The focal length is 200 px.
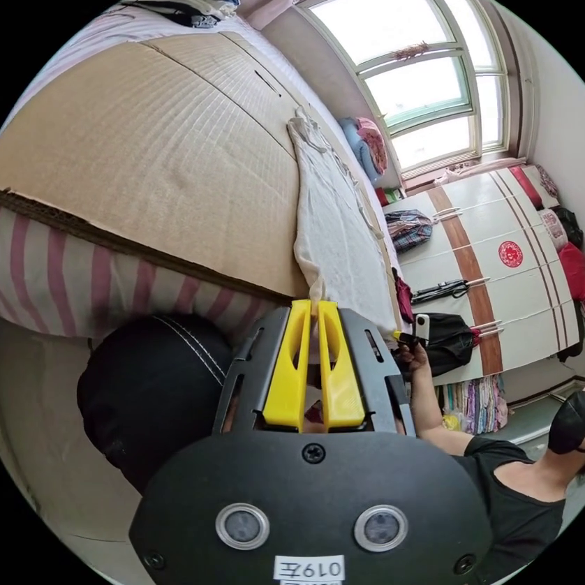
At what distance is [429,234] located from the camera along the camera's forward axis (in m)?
3.08

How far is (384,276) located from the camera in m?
1.04

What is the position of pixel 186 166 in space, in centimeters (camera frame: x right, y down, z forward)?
(-14.2, -16.7, 20.9)

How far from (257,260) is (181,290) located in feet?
0.38

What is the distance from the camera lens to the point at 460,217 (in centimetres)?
280.8

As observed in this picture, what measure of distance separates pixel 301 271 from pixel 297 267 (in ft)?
0.04

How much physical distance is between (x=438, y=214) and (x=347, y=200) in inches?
146.41

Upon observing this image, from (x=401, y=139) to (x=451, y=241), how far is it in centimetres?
245.3

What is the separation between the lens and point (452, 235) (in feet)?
9.46

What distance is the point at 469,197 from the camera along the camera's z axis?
8.874ft

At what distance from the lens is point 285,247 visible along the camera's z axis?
355 millimetres

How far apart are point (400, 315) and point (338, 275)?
1302mm

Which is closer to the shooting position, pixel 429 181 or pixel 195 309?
pixel 195 309

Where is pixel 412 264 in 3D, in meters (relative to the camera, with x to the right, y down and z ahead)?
(2.286, -0.552, 3.301)

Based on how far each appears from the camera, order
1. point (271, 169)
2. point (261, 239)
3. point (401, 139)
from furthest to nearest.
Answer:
point (401, 139), point (271, 169), point (261, 239)

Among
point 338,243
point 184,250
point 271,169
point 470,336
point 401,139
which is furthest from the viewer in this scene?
point 401,139

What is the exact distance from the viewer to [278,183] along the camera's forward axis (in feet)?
1.26

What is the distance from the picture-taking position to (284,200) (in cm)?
39.1

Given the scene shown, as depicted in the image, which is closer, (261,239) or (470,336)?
(261,239)

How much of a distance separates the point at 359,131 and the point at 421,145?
2381 mm

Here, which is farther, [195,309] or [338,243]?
[338,243]

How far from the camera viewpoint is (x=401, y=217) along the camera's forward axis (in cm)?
338.0

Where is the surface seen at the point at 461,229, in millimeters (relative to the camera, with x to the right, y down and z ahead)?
(3201, -1263, 2775)
